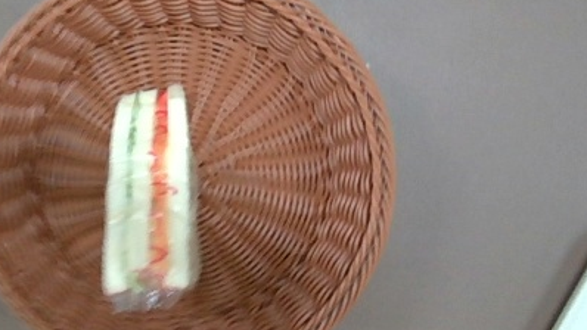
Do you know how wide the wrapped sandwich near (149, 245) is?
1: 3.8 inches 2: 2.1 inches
2: 2.1 inches
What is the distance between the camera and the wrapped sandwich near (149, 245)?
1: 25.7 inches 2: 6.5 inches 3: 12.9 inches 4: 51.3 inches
3: 12.9 inches
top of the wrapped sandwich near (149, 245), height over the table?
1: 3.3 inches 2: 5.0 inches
2: 5.0 inches
